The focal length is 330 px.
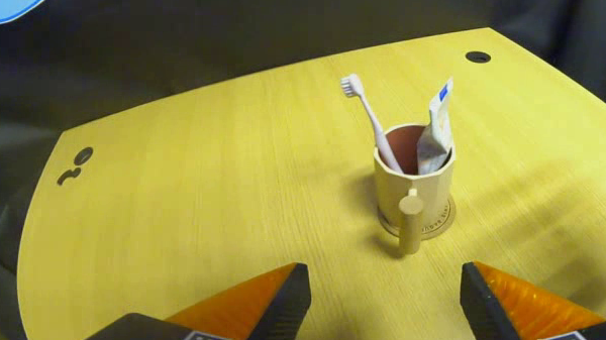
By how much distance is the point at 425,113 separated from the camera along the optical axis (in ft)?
1.610

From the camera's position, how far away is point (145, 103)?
0.630 m

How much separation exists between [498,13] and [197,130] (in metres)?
0.709

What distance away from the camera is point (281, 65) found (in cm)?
62.4

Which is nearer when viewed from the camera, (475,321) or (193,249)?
(475,321)

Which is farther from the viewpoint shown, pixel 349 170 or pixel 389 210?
pixel 349 170

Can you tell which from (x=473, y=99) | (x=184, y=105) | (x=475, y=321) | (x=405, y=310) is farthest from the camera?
(x=184, y=105)

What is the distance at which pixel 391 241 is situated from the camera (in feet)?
1.156

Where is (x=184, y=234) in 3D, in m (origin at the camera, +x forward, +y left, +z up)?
(0.419, 0.166, -0.102)

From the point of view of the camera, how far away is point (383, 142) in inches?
11.79

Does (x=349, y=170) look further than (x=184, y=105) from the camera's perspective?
No

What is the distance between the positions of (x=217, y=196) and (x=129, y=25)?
14.56 inches

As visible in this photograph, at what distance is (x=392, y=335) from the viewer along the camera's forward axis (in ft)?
0.909

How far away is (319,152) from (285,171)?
60mm

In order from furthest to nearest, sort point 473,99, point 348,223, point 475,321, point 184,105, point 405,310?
1. point 184,105
2. point 473,99
3. point 348,223
4. point 405,310
5. point 475,321

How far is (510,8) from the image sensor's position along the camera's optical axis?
1.777ft

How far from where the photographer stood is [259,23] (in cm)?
52.3

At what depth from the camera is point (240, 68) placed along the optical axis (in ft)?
1.975

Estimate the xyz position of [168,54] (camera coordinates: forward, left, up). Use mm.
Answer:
(539, 267, 227)

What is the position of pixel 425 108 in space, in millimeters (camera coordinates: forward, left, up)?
(498, -202, 115)

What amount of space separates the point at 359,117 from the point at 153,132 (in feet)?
1.338

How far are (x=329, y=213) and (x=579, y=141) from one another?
0.405m

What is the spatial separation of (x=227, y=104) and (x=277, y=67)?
132 mm
